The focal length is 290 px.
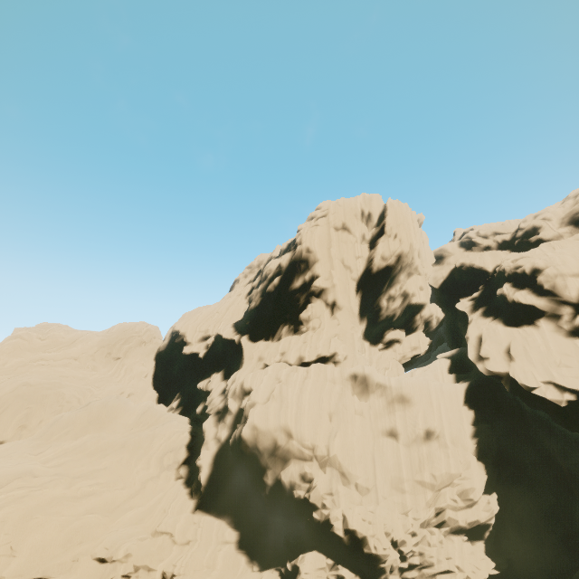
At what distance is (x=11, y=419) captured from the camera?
29.5 m

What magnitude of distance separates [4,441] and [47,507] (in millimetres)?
13369

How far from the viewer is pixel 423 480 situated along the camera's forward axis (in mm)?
20547

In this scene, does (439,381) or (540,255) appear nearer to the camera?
(439,381)

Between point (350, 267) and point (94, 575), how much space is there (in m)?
32.5

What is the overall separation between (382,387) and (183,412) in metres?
26.8

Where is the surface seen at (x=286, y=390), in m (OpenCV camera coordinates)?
(-0.25, 7.99, 22.92)

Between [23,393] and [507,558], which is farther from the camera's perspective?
[23,393]

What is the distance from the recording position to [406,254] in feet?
109

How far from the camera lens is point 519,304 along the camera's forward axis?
1097 inches

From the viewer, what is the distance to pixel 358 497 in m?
20.5

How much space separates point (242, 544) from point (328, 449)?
35.1 feet

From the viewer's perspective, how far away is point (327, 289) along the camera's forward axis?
29.8 m

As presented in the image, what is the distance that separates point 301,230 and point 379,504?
86.2 feet

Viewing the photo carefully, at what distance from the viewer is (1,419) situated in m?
29.2

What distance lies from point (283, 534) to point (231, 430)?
8.53 meters

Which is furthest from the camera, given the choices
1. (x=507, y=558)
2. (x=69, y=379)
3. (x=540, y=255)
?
(x=69, y=379)

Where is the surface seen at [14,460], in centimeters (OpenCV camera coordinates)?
(-2221, 1375, 2334)

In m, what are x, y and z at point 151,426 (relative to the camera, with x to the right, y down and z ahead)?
(-15.25, 15.15, 32.00)

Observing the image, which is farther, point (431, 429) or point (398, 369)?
point (398, 369)

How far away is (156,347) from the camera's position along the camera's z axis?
4938 cm

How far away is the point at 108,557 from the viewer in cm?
2033

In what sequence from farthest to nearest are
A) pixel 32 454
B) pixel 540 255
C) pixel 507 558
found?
pixel 540 255 → pixel 32 454 → pixel 507 558
